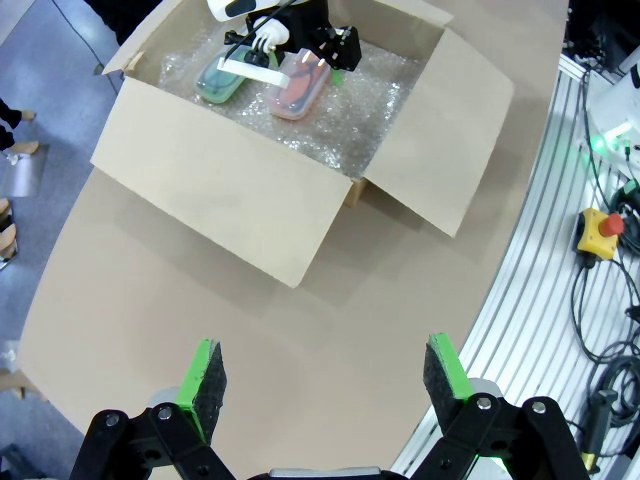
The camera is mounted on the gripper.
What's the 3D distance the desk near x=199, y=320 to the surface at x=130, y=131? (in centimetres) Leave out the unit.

26.0

